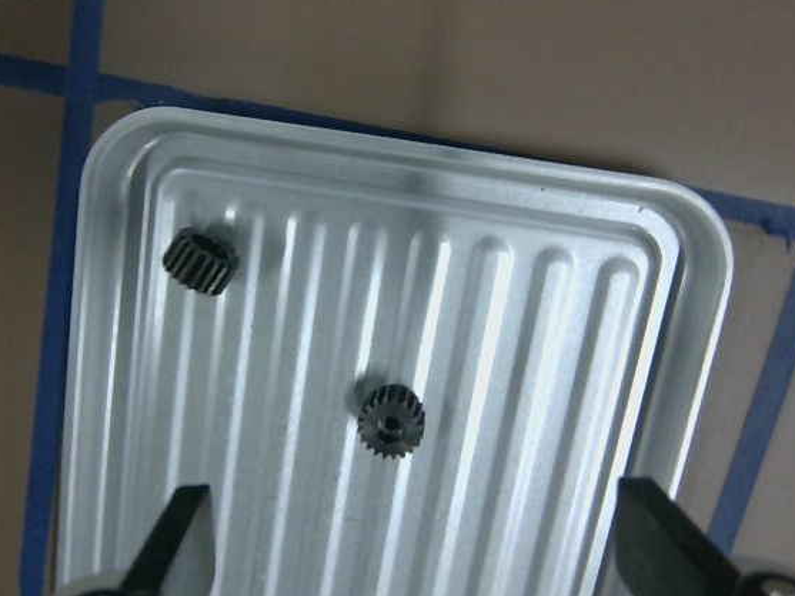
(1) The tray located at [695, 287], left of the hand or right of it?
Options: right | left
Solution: right
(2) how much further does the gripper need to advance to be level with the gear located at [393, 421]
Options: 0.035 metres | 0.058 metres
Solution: 0.058 metres
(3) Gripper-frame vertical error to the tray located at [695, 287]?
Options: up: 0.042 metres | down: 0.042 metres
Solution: up: 0.042 metres
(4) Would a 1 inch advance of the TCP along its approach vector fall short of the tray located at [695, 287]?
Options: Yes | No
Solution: Yes
